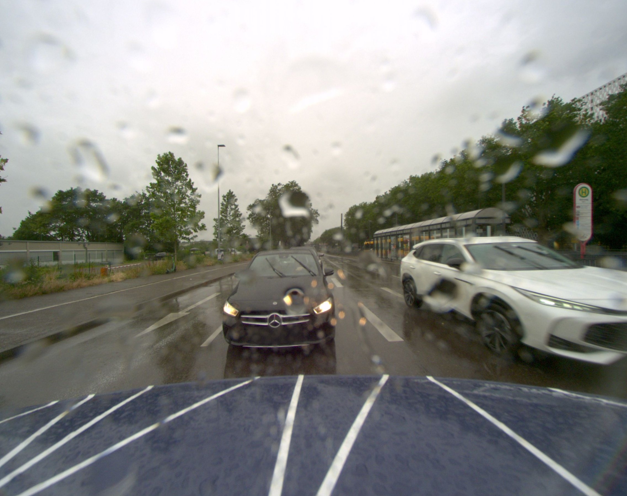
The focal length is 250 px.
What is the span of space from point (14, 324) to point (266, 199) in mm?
63547

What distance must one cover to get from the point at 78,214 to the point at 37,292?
62.4m

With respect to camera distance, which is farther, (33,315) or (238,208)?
(238,208)

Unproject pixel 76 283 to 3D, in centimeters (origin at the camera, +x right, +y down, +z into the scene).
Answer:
(-1100, 163, 1109)

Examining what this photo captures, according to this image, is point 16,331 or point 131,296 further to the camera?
point 131,296

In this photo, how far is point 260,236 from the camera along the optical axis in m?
49.5

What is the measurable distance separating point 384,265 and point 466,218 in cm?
881

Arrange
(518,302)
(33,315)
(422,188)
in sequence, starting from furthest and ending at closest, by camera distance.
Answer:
(422,188) → (33,315) → (518,302)

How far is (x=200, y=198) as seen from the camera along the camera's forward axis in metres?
19.4

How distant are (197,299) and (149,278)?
6745 millimetres

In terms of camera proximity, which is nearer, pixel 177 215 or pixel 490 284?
pixel 490 284

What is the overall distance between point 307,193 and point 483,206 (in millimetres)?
36301

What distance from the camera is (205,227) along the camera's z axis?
19983 mm

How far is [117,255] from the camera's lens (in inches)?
2024

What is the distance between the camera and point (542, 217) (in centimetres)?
3581

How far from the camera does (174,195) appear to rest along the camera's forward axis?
17.6 metres

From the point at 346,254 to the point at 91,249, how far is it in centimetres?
4762

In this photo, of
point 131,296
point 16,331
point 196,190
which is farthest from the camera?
point 196,190

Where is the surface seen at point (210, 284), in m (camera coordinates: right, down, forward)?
(-5.20, 1.83, 12.32)

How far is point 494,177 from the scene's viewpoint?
3366 centimetres

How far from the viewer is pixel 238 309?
11.5 feet

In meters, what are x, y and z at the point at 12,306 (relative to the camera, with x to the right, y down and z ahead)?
(-8.54, 1.67, 6.68)

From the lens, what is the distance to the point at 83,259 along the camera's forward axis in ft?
142
